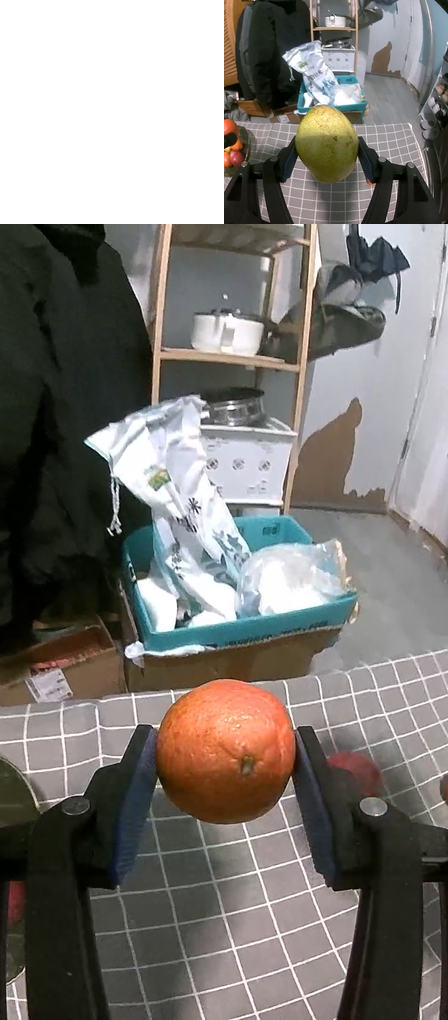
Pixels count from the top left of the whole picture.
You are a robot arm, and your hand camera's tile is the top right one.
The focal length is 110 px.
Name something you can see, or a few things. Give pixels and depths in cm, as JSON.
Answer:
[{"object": "large yellow-green speckled pear", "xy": [326, 143], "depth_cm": 8.0}]

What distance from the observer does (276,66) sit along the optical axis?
1.699 ft

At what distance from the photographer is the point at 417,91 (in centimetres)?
125.1

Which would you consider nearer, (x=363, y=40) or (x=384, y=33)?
(x=363, y=40)

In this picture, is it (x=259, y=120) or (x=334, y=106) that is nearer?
(x=334, y=106)

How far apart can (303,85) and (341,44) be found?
0.417m

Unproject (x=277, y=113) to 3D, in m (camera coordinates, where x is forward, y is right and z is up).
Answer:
(0.813, -0.495, -0.013)

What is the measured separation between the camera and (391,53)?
128.9 centimetres

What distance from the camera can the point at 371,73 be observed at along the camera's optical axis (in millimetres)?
1568

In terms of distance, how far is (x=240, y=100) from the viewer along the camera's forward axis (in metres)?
0.742

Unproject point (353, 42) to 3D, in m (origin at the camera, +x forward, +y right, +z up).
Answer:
(0.761, 0.158, 0.595)

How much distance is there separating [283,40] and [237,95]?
2.689 feet

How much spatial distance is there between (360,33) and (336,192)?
3.623 feet

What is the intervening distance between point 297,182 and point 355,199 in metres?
0.183

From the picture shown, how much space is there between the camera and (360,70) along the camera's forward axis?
3.431 feet

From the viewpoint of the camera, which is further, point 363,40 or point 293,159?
point 363,40

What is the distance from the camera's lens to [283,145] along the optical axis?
1.097 ft

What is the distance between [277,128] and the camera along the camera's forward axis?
1.213 feet
